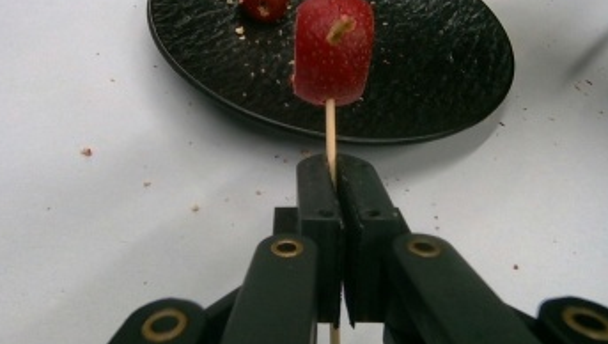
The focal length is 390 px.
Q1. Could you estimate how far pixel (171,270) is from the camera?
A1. 14.0 centimetres

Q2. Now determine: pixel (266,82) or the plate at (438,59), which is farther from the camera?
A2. the plate at (438,59)

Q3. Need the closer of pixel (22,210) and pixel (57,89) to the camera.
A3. pixel (22,210)

